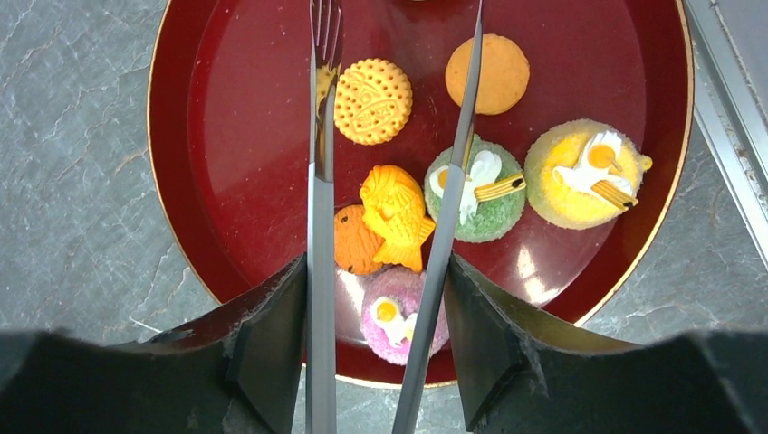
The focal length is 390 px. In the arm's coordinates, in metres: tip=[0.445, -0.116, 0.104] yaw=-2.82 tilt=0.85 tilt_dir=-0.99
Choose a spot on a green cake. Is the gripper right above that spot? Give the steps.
Green cake: pixel (486, 226)
Spot straight below the gripper: (414, 238)
Error right in the image ~ 0.040 m
Error up in the image ~ 0.009 m
Image right, in the arm's axes = (cos(yaw), sin(yaw)) = (cos(-2.82), sin(-2.82)) = (-0.949, -0.316)
Image up, in the arm's axes = (-sin(yaw), cos(yaw)) = (0.316, -0.949)
Move = error right * image right + error up * image up = 0.040 * (-0.949, -0.316) + 0.009 * (0.316, -0.949) = (-0.035, -0.021) m
Goal = tip + move = (0.445, -0.116) + (-0.035, -0.021) = (0.410, -0.137) m
Distance to move = sqrt((-0.035)**2 + (-0.021)**2) = 0.041 m
Lined up (within 0.02 m)? 0.041 >= 0.02, so no
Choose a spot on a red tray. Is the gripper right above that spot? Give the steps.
Red tray: pixel (606, 50)
Spot straight below the gripper: (414, 238)
Error right in the image ~ 0.096 m
Error up in the image ~ 0.099 m
Image right, in the arm's axes = (cos(yaw), sin(yaw)) = (cos(-2.82), sin(-2.82)) = (-0.949, -0.316)
Image up, in the arm's axes = (-sin(yaw), cos(yaw)) = (0.316, -0.949)
Move = error right * image right + error up * image up = 0.096 * (-0.949, -0.316) + 0.099 * (0.316, -0.949) = (-0.060, -0.124) m
Goal = tip + move = (0.445, -0.116) + (-0.060, -0.124) = (0.385, -0.240) m
Distance to move = sqrt((-0.060)**2 + (-0.124)**2) = 0.138 m
Lined up (within 0.02 m)? 0.138 >= 0.02, so no
